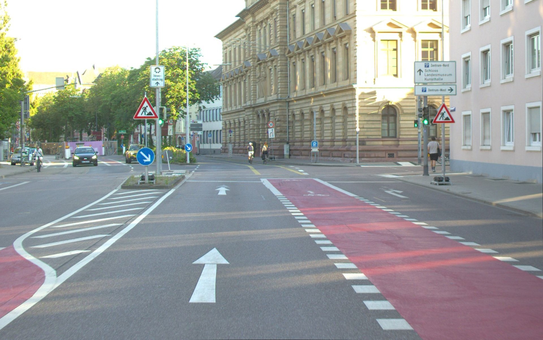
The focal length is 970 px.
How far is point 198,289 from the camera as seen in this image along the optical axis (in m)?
9.85

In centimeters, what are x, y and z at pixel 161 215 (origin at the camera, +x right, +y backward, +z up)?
(-216, -1934, -96)

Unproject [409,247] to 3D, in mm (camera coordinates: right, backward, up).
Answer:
(2028, -14020, -1159)

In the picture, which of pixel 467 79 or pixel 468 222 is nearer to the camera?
pixel 468 222

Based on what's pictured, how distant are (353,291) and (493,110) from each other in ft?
108

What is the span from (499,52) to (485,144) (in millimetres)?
4573

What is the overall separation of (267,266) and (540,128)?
2576 centimetres

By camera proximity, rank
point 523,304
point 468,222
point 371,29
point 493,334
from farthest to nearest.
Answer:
1. point 371,29
2. point 468,222
3. point 523,304
4. point 493,334

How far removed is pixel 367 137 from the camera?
71.5 meters

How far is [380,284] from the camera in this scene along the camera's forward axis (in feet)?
33.8

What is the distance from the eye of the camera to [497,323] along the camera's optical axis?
8192 mm

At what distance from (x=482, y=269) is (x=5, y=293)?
18.3ft

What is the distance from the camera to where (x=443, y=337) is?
757 cm

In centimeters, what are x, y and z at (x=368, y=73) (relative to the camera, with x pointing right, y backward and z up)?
(735, -7229, 690)

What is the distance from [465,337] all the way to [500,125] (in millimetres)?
33586

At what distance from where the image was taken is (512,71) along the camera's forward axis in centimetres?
3847

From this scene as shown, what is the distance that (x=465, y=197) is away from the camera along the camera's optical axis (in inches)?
1088

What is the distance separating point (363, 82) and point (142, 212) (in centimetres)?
5318

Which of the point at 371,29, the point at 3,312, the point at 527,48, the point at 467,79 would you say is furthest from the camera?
the point at 371,29

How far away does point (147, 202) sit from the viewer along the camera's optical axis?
22904 mm

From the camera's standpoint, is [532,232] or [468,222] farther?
[468,222]

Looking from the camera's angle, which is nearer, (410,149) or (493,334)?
(493,334)

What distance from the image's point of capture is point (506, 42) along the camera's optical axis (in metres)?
39.2
